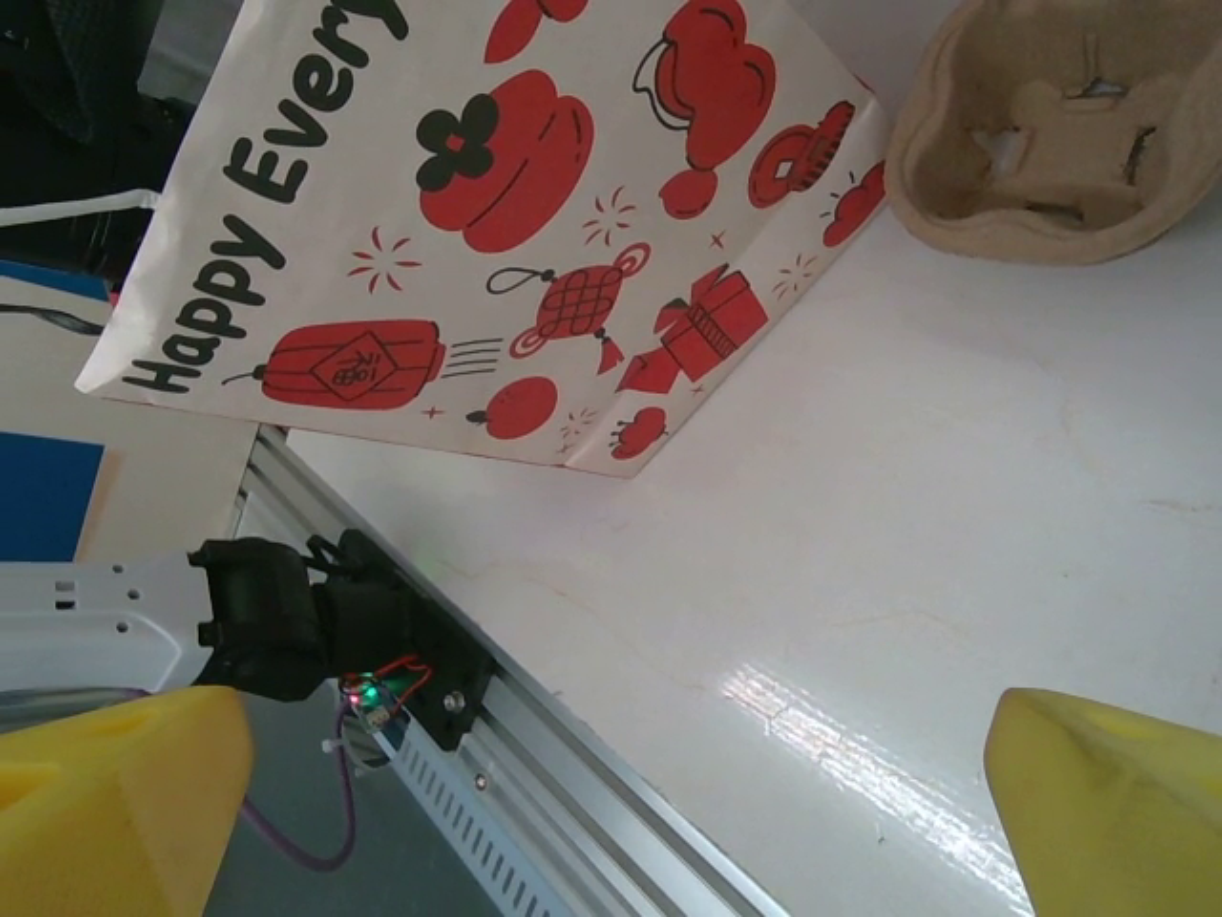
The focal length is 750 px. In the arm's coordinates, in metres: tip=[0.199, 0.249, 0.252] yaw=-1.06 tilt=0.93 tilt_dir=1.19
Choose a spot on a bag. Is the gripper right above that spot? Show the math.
Bag: pixel (554, 211)
Going straight down, the gripper lands at: (1041, 655)
Offset right in the image ~ -0.097 m
Offset up in the image ~ 0.145 m
Image right, in the arm's axes = (cos(yaw), sin(yaw)) = (cos(-1.06), sin(-1.06)) = (0.489, -0.872)
Image up, in the arm's axes = (-sin(yaw), cos(yaw)) = (0.872, 0.489)
Move = offset right * image right + offset up * image up = -0.097 * (0.489, -0.872) + 0.145 * (0.872, 0.489) = (0.079, 0.155) m
New position = tip + move = (0.199, 0.249) + (0.079, 0.155) = (0.278, 0.404) m
Length of the move = sqrt(0.079**2 + 0.155**2) = 0.174 m
Lined up (within 0.02 m)? 0.174 >= 0.02, so no
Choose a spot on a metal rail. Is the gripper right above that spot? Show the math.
Metal rail: pixel (573, 765)
Going straight down, the gripper lands at: (1041, 655)
Offset right in the image ~ -0.238 m
Offset up in the image ~ -0.067 m
Image right, in the arm's axes = (cos(yaw), sin(yaw)) = (cos(-1.06), sin(-1.06)) = (0.489, -0.872)
Image up, in the arm's axes = (-sin(yaw), cos(yaw)) = (0.872, 0.489)
Move = offset right * image right + offset up * image up = -0.238 * (0.489, -0.872) + (-0.067) * (0.872, 0.489) = (-0.175, 0.175) m
New position = tip + move = (0.199, 0.249) + (-0.175, 0.175) = (0.024, 0.424) m
Length of the move = sqrt((-0.175)**2 + 0.175**2) = 0.247 m
Lined up (within 0.02 m)? 0.247 >= 0.02, so no
